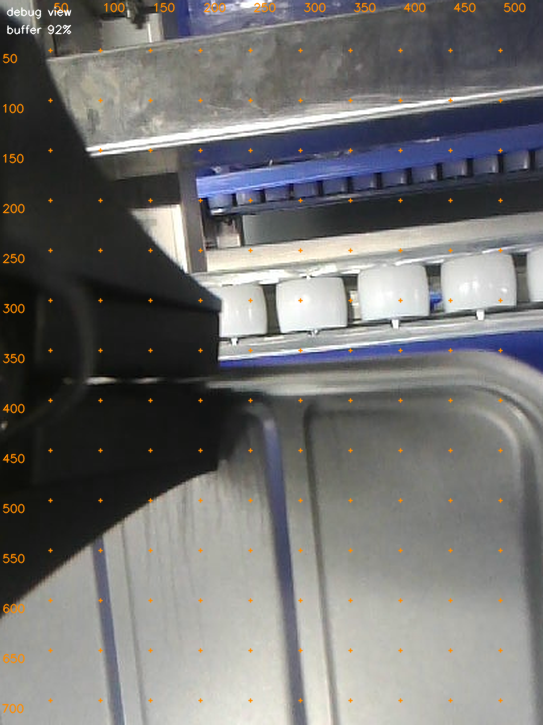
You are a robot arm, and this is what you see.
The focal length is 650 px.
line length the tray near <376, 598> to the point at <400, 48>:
0.20m
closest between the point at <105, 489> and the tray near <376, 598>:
The point at <105, 489>
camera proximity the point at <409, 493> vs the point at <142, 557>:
The point at <409, 493>
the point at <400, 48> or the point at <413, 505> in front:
The point at <413, 505>
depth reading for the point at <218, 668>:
0.13m
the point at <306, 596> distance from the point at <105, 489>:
0.05m
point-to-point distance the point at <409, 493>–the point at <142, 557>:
0.06m
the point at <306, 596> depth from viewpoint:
0.12m
